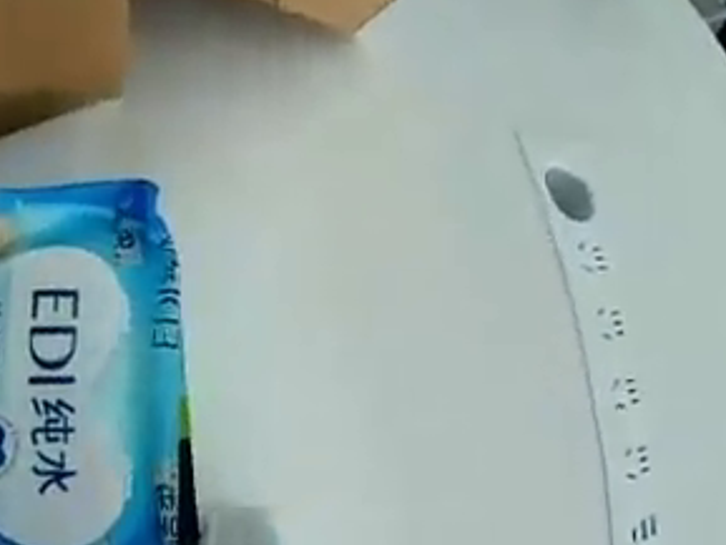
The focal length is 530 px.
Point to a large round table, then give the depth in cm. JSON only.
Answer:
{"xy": [373, 244], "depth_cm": 26.2}

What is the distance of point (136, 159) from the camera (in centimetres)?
23.4

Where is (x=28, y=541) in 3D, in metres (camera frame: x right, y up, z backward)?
(-0.108, -0.087, -0.132)

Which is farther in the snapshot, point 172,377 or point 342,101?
point 342,101

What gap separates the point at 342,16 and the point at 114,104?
0.134 m

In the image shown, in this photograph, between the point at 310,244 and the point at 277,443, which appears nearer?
the point at 277,443

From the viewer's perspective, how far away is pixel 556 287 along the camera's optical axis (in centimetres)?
30.0

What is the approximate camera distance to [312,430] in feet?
0.709

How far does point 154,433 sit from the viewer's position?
0.163 m

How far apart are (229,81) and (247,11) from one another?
66 millimetres

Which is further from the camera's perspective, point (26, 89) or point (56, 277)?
point (26, 89)

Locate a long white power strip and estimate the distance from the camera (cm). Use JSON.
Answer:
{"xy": [604, 383], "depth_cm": 29.0}

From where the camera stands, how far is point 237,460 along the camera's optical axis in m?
0.200

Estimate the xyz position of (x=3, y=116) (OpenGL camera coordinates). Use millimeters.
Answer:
(-162, 82, -202)

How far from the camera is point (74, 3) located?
17.3 cm

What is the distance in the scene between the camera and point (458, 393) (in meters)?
0.249

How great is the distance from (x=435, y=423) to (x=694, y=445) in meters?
0.223

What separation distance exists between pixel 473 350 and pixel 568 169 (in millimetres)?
166

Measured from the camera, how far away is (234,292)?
22.7cm
